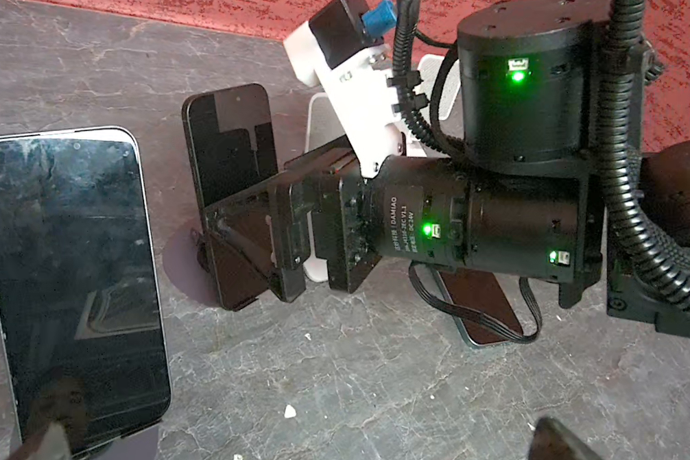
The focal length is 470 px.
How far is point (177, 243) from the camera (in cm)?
39.6
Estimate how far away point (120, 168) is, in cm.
23.2
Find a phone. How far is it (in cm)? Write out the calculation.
Pixel: (59, 184)
Endpoints: (51, 131), (96, 450)
Size in the image = sqrt((96 - 51)**2 + (450 - 131)**2) = 322 px
Real size ~ 14.8 cm
Depth = focal length * real size / size in the image = 470 * 14.8 / 322 = 21.6 cm
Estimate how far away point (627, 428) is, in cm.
42.9
